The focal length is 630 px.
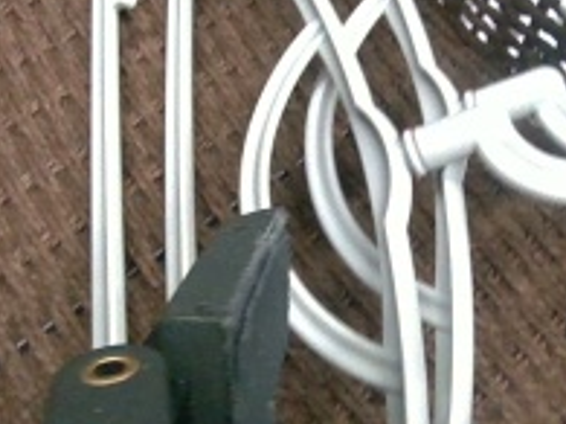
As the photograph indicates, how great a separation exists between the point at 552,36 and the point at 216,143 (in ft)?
0.439

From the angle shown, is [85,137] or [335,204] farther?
[85,137]

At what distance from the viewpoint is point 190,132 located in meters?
0.250

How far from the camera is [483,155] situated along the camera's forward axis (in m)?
0.162

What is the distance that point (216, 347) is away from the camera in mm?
71

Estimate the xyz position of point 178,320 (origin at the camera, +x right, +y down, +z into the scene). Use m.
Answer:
(-0.011, 0.012, 0.072)

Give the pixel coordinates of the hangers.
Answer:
[402,230]

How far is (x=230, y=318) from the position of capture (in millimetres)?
72

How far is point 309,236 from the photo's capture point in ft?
0.771

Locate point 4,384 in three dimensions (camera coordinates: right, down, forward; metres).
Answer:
(-0.088, 0.056, 0.217)

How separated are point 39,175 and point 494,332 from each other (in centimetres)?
17.7

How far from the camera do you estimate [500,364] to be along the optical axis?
212mm

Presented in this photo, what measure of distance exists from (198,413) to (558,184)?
4.51 inches

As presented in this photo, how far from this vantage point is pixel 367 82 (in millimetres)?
259

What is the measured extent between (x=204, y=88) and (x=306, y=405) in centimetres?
13.1

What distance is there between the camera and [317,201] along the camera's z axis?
19.7 centimetres

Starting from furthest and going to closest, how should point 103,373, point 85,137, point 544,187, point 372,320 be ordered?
point 85,137 > point 372,320 > point 544,187 > point 103,373

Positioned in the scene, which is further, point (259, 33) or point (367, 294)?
point (259, 33)
